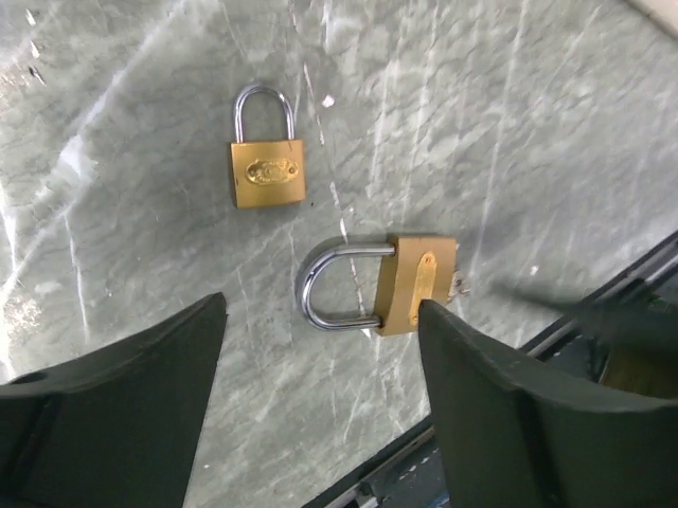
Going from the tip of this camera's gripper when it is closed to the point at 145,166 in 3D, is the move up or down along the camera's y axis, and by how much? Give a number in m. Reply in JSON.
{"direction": "up", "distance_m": 0.057}

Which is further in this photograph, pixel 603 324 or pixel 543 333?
pixel 543 333

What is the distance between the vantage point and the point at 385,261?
265 millimetres

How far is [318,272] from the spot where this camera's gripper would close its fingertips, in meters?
0.095

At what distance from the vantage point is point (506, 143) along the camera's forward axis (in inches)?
11.73

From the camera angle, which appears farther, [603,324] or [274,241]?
[274,241]

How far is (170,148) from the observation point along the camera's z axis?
185 mm

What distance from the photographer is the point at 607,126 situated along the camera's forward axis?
14.13 inches

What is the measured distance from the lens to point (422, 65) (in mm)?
242

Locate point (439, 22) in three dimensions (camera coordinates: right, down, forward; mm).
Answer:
(59, -137, 240)

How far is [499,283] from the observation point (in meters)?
0.339

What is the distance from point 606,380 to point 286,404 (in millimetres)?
181

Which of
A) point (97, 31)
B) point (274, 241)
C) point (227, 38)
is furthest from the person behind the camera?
point (274, 241)

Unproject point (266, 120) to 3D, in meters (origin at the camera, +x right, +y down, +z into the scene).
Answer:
(-0.035, -0.067, 0.204)

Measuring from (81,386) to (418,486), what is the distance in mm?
356

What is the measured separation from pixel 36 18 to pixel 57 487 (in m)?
0.164

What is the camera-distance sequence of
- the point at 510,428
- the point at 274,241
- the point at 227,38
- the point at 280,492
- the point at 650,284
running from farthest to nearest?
1. the point at 650,284
2. the point at 280,492
3. the point at 274,241
4. the point at 227,38
5. the point at 510,428

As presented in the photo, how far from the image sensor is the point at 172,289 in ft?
0.664

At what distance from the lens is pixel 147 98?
0.575 feet

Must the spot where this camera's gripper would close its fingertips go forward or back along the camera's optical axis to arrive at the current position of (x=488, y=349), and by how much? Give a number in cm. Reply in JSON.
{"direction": "back", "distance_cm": 5.4}

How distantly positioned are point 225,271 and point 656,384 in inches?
8.38

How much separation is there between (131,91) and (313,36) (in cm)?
9.0

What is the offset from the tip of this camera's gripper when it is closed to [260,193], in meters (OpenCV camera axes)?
(-0.031, -0.048, 0.051)

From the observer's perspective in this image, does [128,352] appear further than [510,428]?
Yes

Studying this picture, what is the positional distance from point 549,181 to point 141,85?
304mm

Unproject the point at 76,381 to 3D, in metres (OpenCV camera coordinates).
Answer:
(-0.046, 0.022, 0.073)

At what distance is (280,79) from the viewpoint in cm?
20.2
